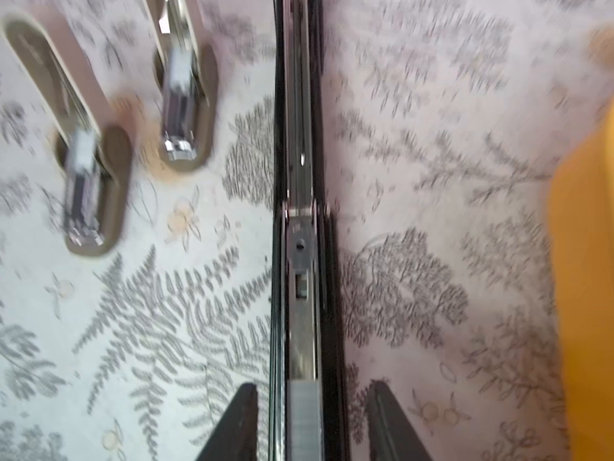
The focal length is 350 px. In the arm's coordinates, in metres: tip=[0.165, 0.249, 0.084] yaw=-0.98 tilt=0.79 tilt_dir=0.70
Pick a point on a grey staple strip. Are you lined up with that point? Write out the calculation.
Grey staple strip: pixel (303, 391)
Going straight down, the gripper lands at: (321, 379)
Error right in the picture: about -0.006 m
Error up in the picture: about -0.004 m
Picture right, in the arm's axes = (cos(yaw), sin(yaw)) = (cos(-0.98), sin(-0.98)) = (0.557, -0.830)
Picture up, in the arm's axes = (-sin(yaw), cos(yaw)) = (0.830, 0.557)
Move = error right * picture right + error up * picture up = -0.006 * (0.557, -0.830) + (-0.004) * (0.830, 0.557) = (-0.007, 0.003) m
Goal = tip + move = (0.165, 0.249) + (-0.007, 0.003) = (0.158, 0.252) m
Length of the move = sqrt((-0.007)^2 + 0.003^2) = 0.008 m
Lined up (within 0.02 m)? 0.008 < 0.02, so yes
